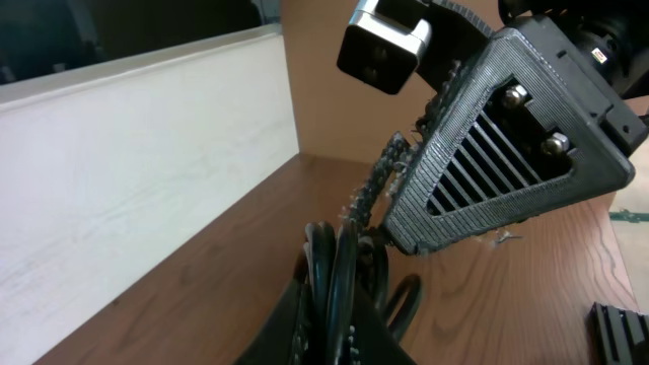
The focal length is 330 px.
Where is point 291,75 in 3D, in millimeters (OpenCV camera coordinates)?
(-103, -313, 960)

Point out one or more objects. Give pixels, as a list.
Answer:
- cords (341,266)

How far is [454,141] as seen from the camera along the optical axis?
0.370 feet

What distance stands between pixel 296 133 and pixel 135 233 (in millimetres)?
568

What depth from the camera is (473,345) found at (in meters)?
0.462

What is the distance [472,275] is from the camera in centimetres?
57.1

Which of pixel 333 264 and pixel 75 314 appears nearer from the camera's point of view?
pixel 333 264

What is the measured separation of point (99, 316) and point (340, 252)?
2.158 feet

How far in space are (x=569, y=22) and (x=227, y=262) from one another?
0.635m

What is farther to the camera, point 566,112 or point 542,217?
point 542,217

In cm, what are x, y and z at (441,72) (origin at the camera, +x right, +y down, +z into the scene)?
(6.3, -6.1, 18.0)

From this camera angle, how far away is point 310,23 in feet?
2.815

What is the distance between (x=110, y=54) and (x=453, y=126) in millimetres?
721

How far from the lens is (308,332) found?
74 millimetres

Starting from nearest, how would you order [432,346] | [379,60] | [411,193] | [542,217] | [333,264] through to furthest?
1. [333,264]
2. [411,193]
3. [379,60]
4. [432,346]
5. [542,217]

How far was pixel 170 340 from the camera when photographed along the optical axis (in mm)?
516

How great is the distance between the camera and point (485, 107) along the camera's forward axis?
0.115 m

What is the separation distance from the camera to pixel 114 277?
1.952 feet
